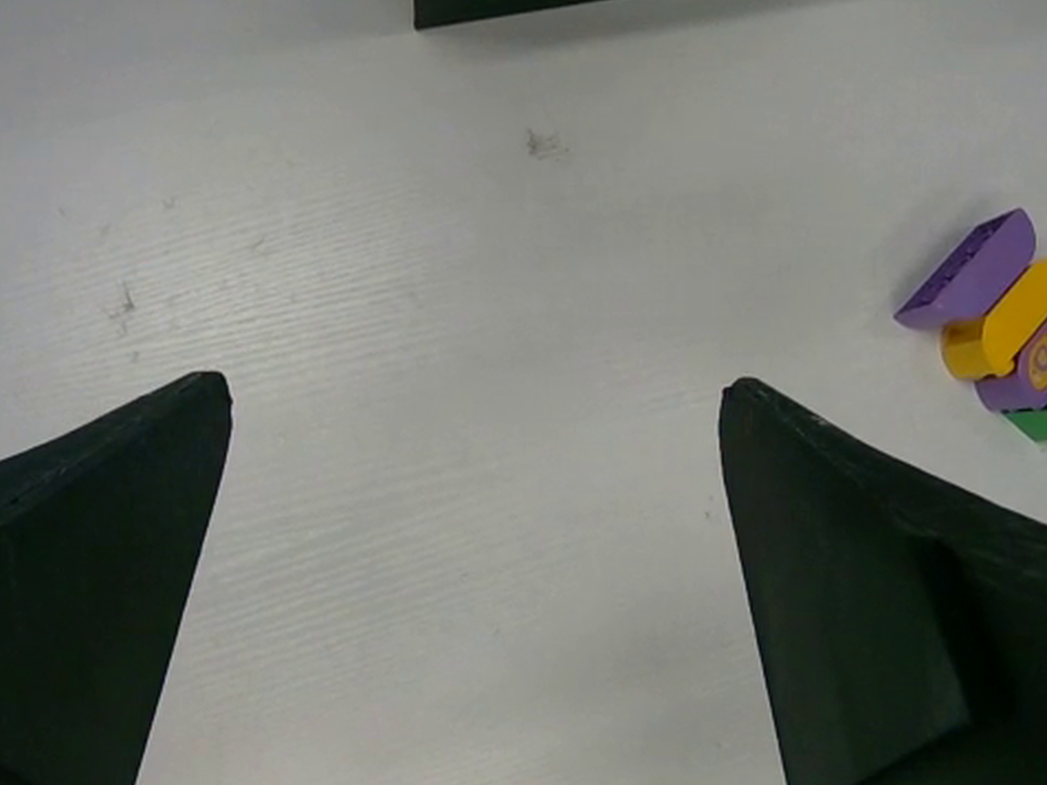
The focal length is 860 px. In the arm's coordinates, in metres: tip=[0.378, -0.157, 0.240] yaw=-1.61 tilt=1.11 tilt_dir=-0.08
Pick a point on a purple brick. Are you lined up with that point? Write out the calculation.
Purple brick: at (995, 253)
Going straight down, the gripper lands at: (438, 453)
Gap right in the picture ≈ 0.234 m
Gap up in the picture ≈ 0.083 m
Picture right, in the arm's axes = (cos(yaw), sin(yaw)) = (cos(-1.61), sin(-1.61)) = (-0.039, -0.999)
Picture up, in the arm's axes = (-sin(yaw), cos(yaw)) = (0.999, -0.039)
Move = gap right × picture right + gap up × picture up = 0.234 × (-0.039, -0.999) + 0.083 × (0.999, -0.039) = (0.074, -0.237) m
Target = tip + move = (0.378, -0.157) + (0.074, -0.237) = (0.452, -0.394) m
Length of the move = √(0.074² + (-0.237)²) = 0.248 m
Lined up (within 0.02 m)? 0.248 ≥ 0.02, so no
